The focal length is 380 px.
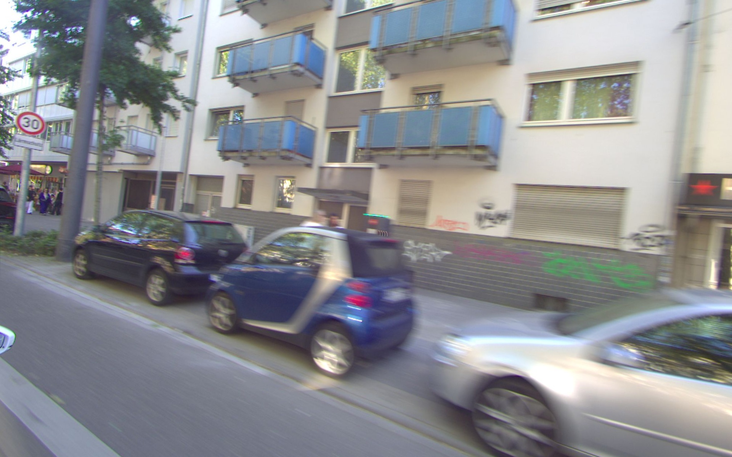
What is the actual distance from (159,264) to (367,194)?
7.37 m

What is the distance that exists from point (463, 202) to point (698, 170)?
4969 mm

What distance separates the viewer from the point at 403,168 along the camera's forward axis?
11.5 metres

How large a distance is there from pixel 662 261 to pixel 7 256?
1462 centimetres

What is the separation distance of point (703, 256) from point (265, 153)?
39.6 feet

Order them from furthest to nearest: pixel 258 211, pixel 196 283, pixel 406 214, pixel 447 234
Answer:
pixel 258 211 > pixel 406 214 > pixel 447 234 > pixel 196 283

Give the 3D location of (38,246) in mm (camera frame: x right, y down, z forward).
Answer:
(-8157, 173, 9314)

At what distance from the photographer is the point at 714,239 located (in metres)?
7.61

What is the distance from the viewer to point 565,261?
905 cm

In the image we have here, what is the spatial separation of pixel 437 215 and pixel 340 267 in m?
7.19

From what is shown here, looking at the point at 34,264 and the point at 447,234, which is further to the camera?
the point at 447,234

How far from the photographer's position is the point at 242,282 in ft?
15.8

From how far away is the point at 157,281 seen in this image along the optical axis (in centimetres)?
602

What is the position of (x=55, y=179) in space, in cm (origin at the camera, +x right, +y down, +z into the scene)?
(-2339, -423, 2818)

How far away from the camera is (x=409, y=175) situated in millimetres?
11384

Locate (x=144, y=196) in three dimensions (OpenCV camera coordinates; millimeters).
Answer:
(-11807, -2169, 19870)

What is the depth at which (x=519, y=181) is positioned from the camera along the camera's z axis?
31.8 feet

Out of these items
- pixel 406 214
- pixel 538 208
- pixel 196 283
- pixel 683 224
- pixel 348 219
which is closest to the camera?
pixel 196 283

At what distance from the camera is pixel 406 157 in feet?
33.8

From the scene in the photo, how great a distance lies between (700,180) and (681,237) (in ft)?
3.87

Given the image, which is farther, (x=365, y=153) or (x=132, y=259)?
(x=365, y=153)

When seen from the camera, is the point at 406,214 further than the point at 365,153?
Yes

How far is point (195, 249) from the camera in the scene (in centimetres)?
595
